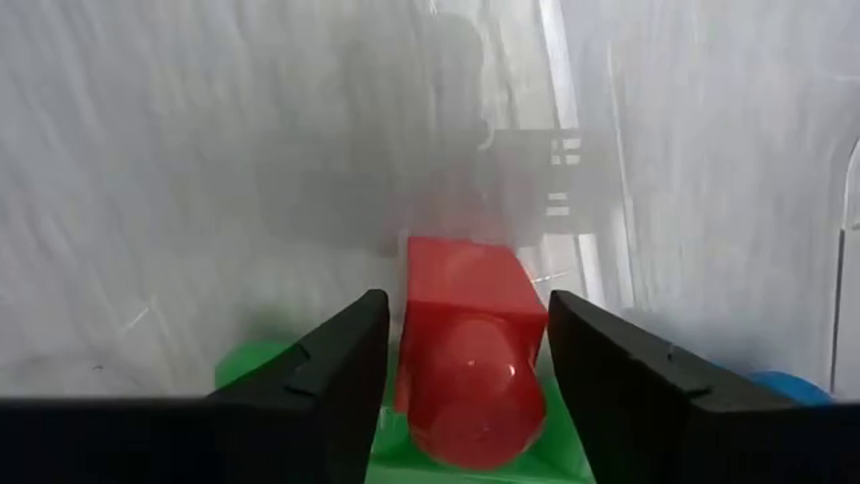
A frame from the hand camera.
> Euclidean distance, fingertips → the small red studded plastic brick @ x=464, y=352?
0.022 meters
